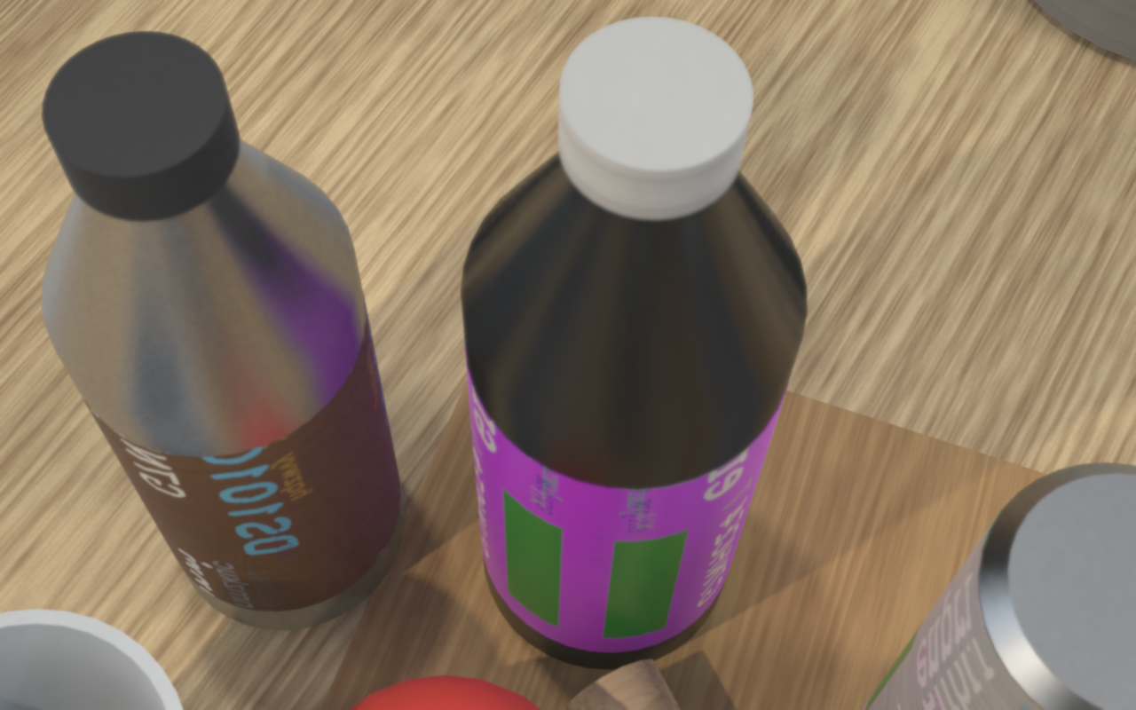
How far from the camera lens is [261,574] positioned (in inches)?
13.97

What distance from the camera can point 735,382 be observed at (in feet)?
0.878

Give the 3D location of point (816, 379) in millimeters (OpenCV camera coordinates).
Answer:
(71, 7, 430)

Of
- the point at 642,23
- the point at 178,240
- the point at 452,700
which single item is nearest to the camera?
the point at 642,23

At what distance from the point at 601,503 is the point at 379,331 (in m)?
0.158

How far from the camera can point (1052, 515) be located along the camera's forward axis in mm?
266

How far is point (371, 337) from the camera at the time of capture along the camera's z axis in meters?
0.326

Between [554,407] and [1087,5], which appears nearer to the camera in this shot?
[554,407]

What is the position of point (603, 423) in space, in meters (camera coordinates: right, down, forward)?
(0.006, 0.012, 0.267)

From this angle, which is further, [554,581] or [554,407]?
[554,581]

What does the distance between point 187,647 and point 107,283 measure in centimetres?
15.2

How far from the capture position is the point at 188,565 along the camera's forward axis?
36.7cm

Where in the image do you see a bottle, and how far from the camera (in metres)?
(219, 336), 0.273 metres

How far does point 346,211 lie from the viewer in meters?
0.454

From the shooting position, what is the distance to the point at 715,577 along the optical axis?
360mm

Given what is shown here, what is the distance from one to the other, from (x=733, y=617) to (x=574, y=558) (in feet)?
0.290

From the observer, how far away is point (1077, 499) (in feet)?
0.878

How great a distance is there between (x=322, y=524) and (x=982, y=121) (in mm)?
255
